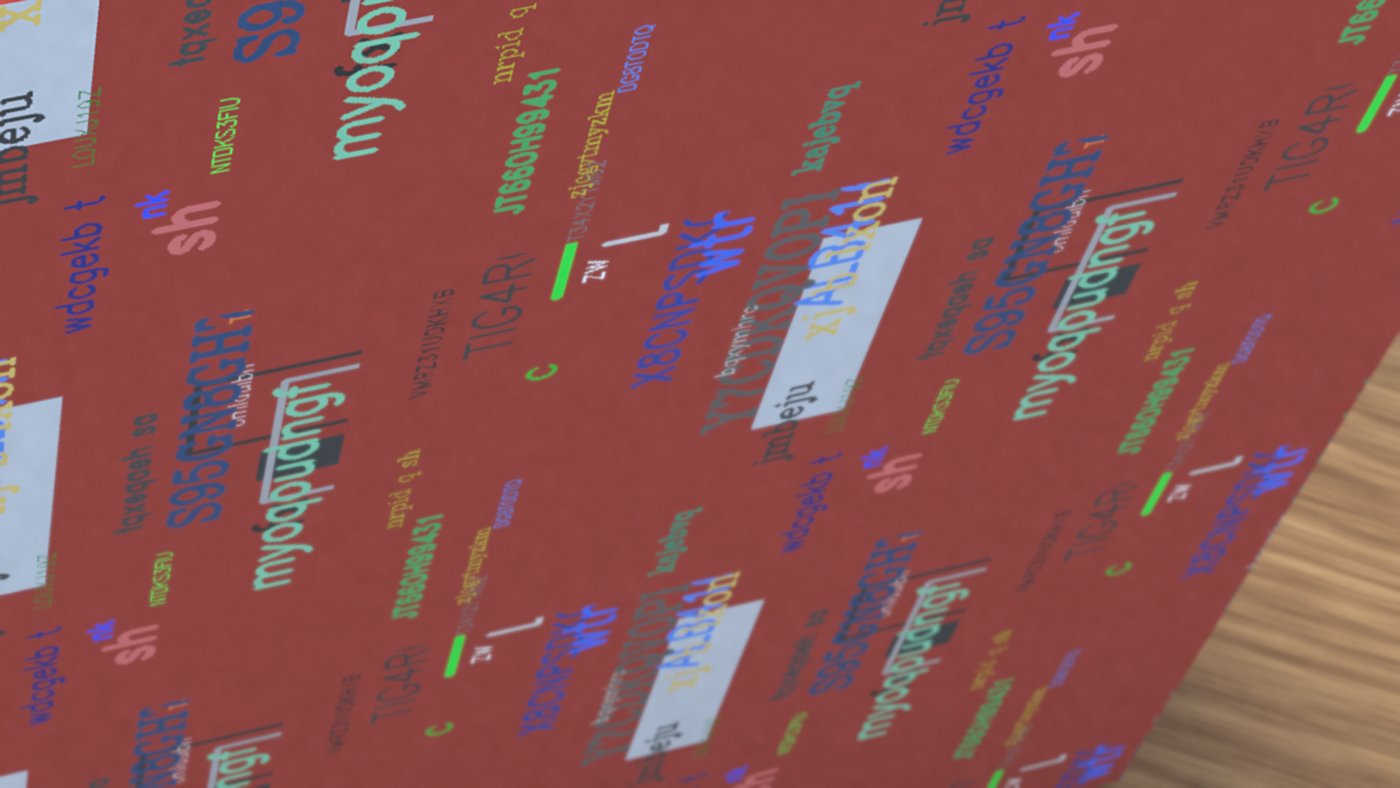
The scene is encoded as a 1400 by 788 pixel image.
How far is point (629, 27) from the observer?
0.433 m

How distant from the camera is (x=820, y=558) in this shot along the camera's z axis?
569mm

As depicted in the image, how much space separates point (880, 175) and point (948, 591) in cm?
12.6

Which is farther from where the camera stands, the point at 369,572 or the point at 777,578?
the point at 777,578

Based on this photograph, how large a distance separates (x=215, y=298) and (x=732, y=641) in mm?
146

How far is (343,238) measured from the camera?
45.2 cm

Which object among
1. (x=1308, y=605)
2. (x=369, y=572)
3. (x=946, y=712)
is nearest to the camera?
(x=369, y=572)

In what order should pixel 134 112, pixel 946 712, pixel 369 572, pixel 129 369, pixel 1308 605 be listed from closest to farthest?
pixel 134 112
pixel 129 369
pixel 369 572
pixel 946 712
pixel 1308 605

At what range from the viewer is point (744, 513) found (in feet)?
1.798

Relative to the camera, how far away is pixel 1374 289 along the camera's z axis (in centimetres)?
55.0

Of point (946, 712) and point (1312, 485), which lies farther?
point (1312, 485)

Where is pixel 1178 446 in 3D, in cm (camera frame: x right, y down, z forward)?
(6.1, 0.7, 57.4)

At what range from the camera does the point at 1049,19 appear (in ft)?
1.508

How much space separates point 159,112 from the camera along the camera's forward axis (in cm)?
41.9

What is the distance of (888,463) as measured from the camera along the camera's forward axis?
1.800 feet

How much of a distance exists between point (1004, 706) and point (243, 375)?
19.7 cm

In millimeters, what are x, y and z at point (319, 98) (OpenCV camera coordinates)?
(-36, -28, 426)

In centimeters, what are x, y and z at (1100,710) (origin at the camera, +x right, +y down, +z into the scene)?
(5.9, 4.6, 65.5)

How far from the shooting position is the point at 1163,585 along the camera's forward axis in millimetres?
618

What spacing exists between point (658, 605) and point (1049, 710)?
10.2cm

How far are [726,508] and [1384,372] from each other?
21.7 centimetres

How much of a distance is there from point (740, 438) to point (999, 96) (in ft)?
0.237

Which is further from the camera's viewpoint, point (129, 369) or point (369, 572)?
point (369, 572)
